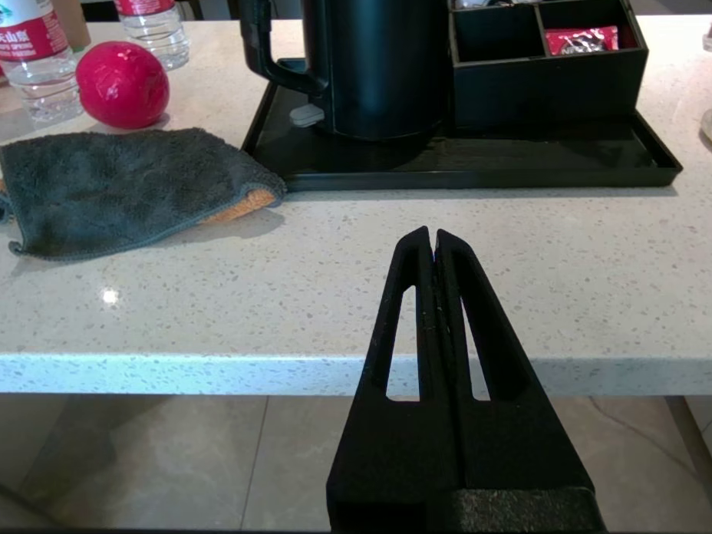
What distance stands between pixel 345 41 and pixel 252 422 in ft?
3.501

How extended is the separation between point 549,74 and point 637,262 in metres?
0.194

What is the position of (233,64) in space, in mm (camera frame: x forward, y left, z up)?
(632, 152, 253)

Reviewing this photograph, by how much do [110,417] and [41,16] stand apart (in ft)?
3.600

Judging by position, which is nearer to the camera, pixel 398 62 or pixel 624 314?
pixel 624 314

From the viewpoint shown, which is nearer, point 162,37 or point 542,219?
point 542,219

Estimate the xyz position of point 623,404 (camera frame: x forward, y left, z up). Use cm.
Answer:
(118.9, -66.5, -34.3)

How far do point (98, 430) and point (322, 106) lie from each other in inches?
46.60

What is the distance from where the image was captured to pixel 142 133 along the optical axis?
1.412 feet

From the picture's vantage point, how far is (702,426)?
3.507 ft

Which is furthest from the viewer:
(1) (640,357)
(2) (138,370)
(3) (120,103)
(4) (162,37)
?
(4) (162,37)

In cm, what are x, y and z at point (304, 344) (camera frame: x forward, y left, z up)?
(30.8, 3.1, -4.7)

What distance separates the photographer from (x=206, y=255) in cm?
37.3

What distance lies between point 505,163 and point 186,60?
1.450 ft

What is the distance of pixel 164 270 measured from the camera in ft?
1.195

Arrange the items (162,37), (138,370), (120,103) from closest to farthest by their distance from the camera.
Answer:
(138,370), (120,103), (162,37)

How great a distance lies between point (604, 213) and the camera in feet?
1.229

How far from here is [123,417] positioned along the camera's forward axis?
1.314 metres

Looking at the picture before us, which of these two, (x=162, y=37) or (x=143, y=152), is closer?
(x=143, y=152)

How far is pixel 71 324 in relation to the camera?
0.333 meters

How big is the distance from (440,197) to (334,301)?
0.136 metres

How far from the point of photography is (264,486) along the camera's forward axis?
3.796 ft

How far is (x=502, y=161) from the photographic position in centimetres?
43.2
